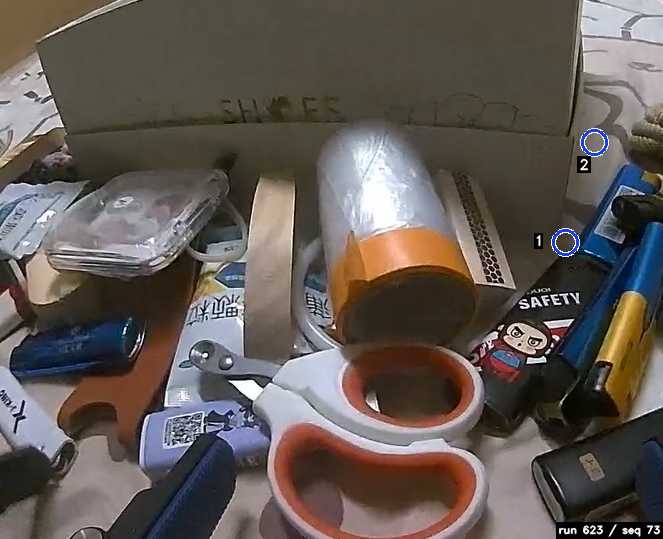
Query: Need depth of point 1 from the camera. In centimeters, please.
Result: 17.9 centimetres
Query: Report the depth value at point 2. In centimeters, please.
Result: 23.6 centimetres
